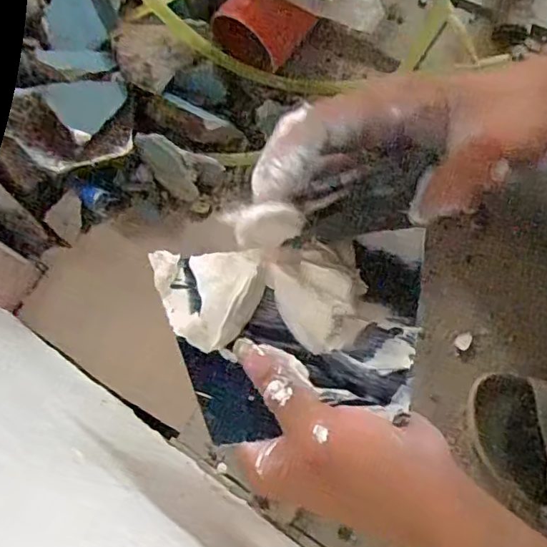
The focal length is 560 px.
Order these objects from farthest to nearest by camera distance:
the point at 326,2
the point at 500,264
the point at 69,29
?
the point at 69,29, the point at 500,264, the point at 326,2

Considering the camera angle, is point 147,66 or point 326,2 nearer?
point 326,2

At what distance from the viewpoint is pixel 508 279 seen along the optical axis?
1.636 feet

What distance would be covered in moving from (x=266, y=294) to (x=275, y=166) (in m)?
0.085

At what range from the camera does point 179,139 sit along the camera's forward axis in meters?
0.545

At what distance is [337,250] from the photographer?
0.286 m

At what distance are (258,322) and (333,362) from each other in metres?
0.043

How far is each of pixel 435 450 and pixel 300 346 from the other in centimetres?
8.0

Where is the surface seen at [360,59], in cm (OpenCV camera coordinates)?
(9.3, -22.7, 58.9)

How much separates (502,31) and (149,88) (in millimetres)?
369

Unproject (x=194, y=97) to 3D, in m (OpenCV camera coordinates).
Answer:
(-0.078, -0.174, 0.551)

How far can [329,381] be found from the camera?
0.907 feet

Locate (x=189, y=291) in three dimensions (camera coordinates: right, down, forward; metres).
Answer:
(-0.044, 0.009, 0.293)

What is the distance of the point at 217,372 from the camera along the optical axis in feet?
0.916

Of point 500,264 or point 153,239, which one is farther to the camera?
point 153,239

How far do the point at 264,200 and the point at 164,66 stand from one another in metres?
0.339

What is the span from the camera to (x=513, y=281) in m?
0.497

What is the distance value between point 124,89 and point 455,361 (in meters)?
0.399

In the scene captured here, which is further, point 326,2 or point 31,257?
point 31,257

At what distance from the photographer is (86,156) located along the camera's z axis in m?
0.523

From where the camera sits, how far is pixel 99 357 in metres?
0.532

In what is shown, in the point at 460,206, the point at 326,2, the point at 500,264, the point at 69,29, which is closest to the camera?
the point at 460,206

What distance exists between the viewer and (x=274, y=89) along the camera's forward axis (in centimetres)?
56.7
